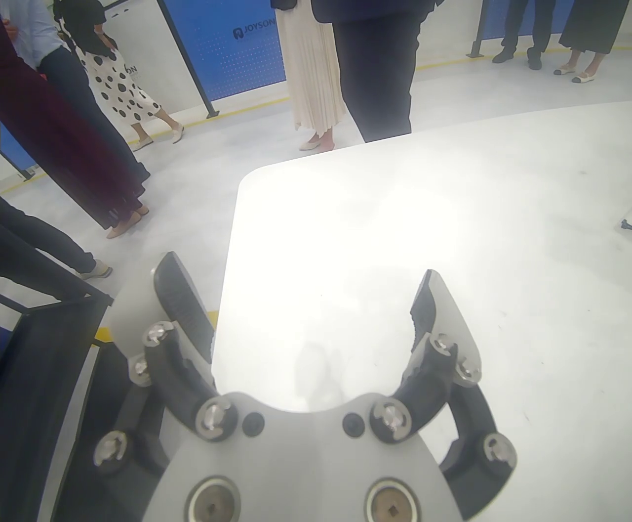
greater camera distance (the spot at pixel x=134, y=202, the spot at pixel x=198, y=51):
The spot at pixel x=198, y=51
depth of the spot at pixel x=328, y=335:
25 cm
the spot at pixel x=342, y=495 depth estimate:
5 cm
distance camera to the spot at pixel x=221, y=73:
233 cm
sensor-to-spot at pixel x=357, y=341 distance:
24 cm
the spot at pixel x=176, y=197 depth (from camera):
169 cm
